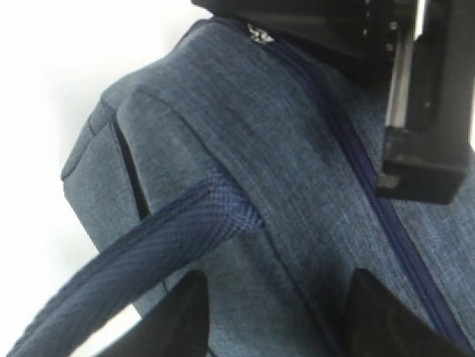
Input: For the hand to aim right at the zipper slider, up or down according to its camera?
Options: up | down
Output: up
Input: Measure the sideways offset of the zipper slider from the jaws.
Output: Left 0.6 cm
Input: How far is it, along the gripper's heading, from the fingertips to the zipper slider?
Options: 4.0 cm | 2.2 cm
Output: 4.0 cm
